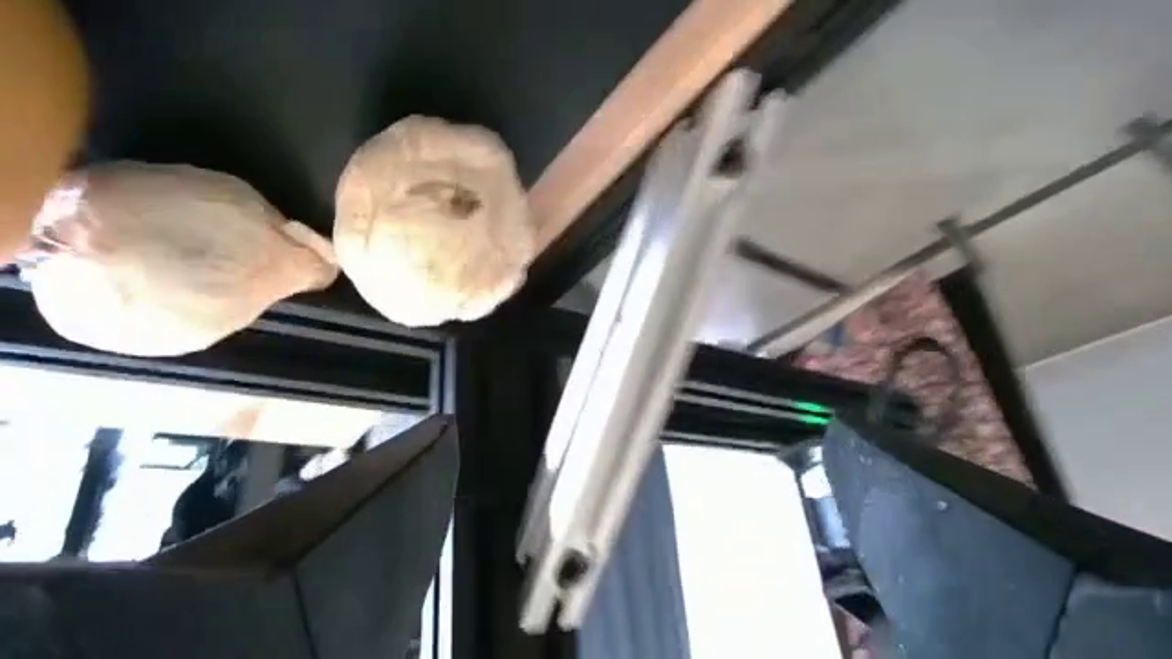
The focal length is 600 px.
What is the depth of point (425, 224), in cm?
11.6
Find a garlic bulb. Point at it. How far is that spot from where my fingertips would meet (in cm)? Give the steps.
Where the fingertips would meet: pixel (646, 439), depth ~ 11.0 cm
Garlic bulb: pixel (433, 229), depth ~ 11.7 cm
Ahead = object depth - fingertip depth = 11.7 - 11.0 = 0.7 cm
Right of the fingertips ~ -4.1 cm
Down from the fingertips ~ -4.0 cm
Straight-line distance = sqrt(ahead**2 + right**2 + down**2) = sqrt(0.7**2 + (-4.1)**2 + (-4.0)**2) = 5.8 cm
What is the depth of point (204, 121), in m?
0.137
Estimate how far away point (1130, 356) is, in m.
2.428
